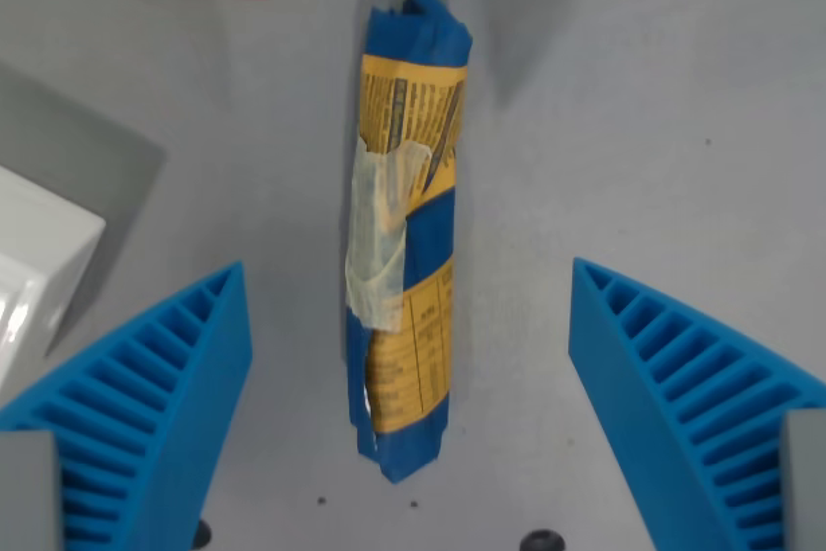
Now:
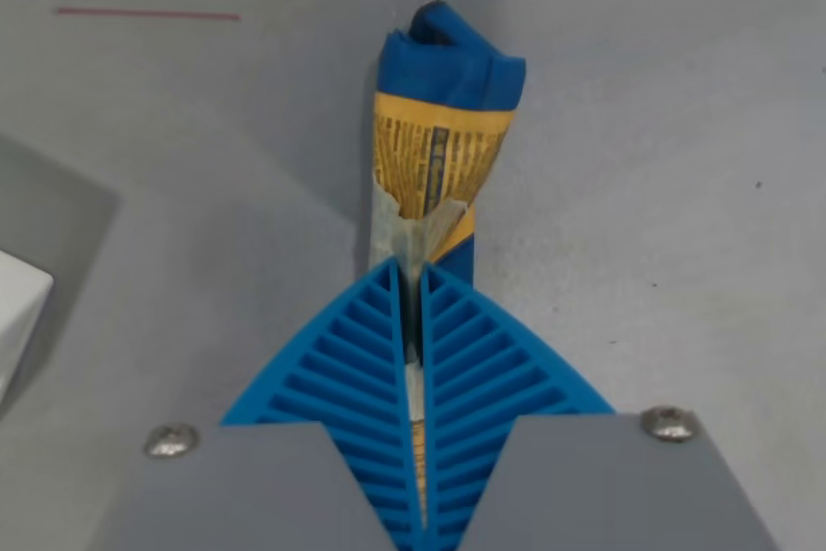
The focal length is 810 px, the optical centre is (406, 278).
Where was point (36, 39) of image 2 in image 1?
[97, 16]
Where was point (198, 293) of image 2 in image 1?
[228, 238]
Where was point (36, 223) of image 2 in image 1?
[92, 175]
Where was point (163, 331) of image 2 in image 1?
[197, 271]
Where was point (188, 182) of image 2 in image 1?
[221, 140]
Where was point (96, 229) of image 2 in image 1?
[142, 180]
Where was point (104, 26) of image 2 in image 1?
[153, 5]
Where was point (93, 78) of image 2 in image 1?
[143, 50]
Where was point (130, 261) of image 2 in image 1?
[171, 209]
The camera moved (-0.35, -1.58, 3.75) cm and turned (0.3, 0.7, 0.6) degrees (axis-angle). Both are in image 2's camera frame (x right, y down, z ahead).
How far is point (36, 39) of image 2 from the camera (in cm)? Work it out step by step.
In image 1: (97, 16)
Lens distortion: small
With the camera's turn undone = (97, 16) rotated by (-0.3, -0.7, -0.6) degrees = (83, 23)
Disparity in x = 83 - 36 = 47 px
Pixels from centre = 83 - 406 = -323 px
Depth = (focal length × move right - pixels from centre × move ahead) / disparity = (810 × (-0.35) - (-323) × 3.75) / 47 = (-283.5 - (-1211.25)) / 47 = 927.75 / 47 = 19.7 cm
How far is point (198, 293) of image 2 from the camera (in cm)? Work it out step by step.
In image 1: (228, 238)
Lens distortion: small
With the camera's turn undone = (228, 238) rotated by (-0.3, -0.7, -0.6) degrees = (217, 244)
Disparity in y = 244 - 293 = -49 px
Pixels from centre = 244 - 278 = -34 px
Depth = (focal length × move down - pixels from centre × move ahead) / disparity = (810 × (-1.58) - (-34) × 3.75) / (-49) = (-1279.8 - (-127.5)) / (-49) = -1152.3 / (-49) = 23.5 cm
